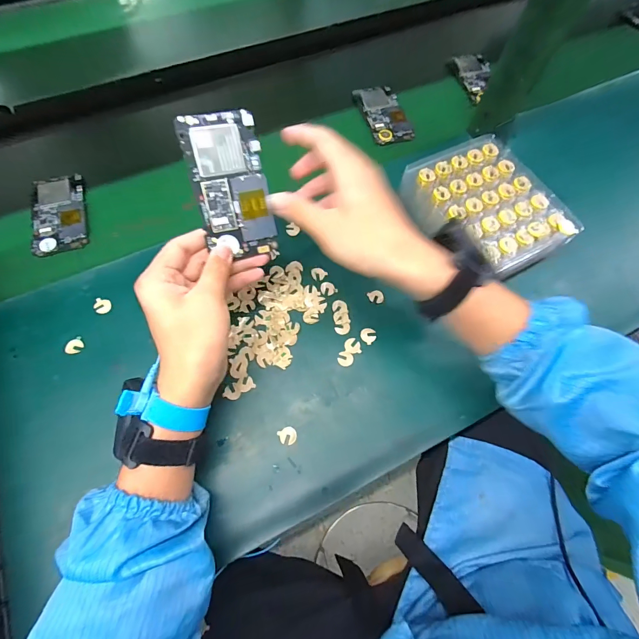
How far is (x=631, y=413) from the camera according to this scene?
0.247 m

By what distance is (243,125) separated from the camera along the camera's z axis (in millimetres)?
310

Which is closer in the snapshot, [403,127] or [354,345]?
[354,345]

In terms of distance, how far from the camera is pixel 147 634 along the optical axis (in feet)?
0.824

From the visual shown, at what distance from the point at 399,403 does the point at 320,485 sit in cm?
11.7

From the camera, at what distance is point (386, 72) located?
902 mm

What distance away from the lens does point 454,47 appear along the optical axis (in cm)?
81.2

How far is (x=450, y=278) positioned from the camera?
0.270 metres

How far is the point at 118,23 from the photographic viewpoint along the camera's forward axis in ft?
2.697

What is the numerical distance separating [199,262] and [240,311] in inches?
3.81

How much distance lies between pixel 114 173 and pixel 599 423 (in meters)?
1.198

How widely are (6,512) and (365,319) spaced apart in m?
0.411

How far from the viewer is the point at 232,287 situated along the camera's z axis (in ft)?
1.134

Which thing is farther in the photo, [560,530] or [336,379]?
[560,530]

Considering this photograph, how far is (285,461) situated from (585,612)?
1.198ft

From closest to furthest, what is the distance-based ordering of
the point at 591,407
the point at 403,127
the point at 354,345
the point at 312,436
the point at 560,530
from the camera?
the point at 591,407, the point at 312,436, the point at 354,345, the point at 560,530, the point at 403,127

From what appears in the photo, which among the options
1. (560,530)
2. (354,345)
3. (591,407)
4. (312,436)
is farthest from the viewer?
(560,530)

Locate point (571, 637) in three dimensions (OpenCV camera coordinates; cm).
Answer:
(17.7, 22.4, 24.3)

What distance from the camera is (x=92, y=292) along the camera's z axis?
1.351ft

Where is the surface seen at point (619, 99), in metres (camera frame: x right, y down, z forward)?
(0.524, -0.384, 0.604)

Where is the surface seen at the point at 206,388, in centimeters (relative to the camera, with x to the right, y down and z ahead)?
(-9.5, 5.8, 29.0)

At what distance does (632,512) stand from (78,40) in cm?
125.0

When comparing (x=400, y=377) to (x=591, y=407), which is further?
(x=400, y=377)
